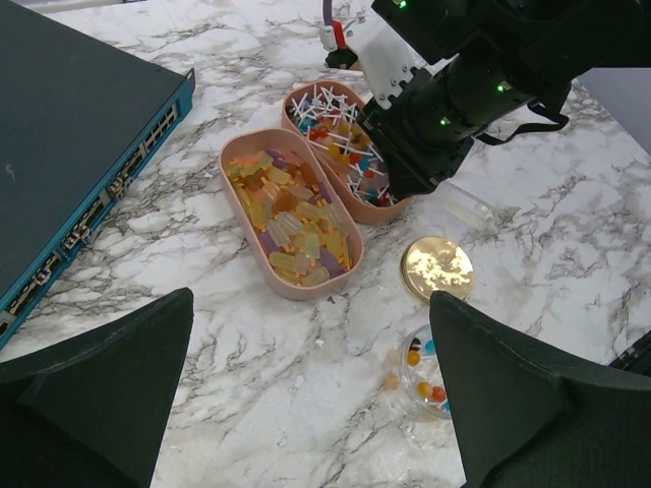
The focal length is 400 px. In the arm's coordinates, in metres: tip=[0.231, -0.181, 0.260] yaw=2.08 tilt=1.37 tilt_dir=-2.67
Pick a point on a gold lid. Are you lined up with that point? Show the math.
Gold lid: at (434, 264)
Where the gripper would land, going straight down: (268, 395)
Offset right in the picture ≈ 0.175 m
Offset up in the picture ≈ 0.144 m
Picture right, in the arm's axes = (cos(yaw), sin(yaw)) = (cos(2.08), sin(2.08)) = (-0.487, 0.873)
Picture up, in the arm's axes = (-sin(yaw), cos(yaw)) = (-0.873, -0.487)
Move = offset right × picture right + offset up × picture up = 0.175 × (-0.487, 0.873) + 0.144 × (-0.873, -0.487) = (-0.211, 0.083) m
Goal = tip + move = (0.231, -0.181) + (-0.211, 0.083) = (0.020, -0.098) m
Length of the move = √((-0.211)² + 0.083²) = 0.227 m
Lined up (within 0.02 m)? 0.227 ≥ 0.02, so no
